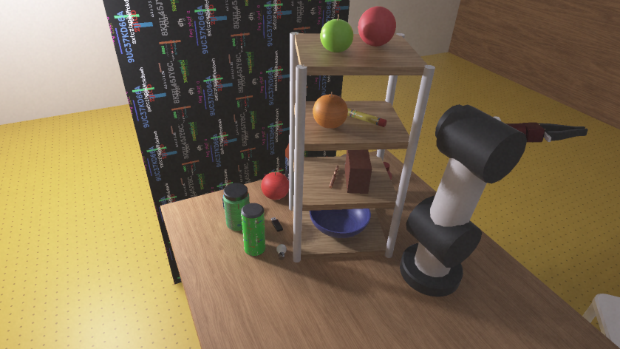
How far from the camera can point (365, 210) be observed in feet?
3.48

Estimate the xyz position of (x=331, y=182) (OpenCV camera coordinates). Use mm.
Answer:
(51, 18, 940)

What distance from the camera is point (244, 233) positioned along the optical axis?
3.103ft

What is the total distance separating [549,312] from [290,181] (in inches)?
26.81

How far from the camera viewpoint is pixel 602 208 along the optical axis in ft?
7.69

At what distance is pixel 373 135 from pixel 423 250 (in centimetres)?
28.7

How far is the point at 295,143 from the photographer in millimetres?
778

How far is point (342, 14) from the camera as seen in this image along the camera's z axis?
143.7cm

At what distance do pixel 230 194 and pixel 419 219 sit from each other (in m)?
0.46

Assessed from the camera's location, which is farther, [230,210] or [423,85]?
[230,210]

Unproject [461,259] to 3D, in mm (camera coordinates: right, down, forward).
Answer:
(332, 187, 868)

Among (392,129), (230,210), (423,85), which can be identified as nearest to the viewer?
(423,85)

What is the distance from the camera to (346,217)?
1.08 m

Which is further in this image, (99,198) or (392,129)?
(99,198)

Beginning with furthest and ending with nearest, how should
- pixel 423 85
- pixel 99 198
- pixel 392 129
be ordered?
pixel 99 198 → pixel 392 129 → pixel 423 85

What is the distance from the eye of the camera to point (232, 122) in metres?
1.48

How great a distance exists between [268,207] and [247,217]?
0.23 meters

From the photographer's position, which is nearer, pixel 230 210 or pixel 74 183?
pixel 230 210

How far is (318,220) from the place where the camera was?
3.474 feet

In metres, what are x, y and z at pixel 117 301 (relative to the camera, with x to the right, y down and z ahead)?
(-0.827, 0.546, 1.719)

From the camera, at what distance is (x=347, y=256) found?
0.99 metres

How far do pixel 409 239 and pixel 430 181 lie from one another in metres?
1.54

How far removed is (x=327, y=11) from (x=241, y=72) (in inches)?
14.78
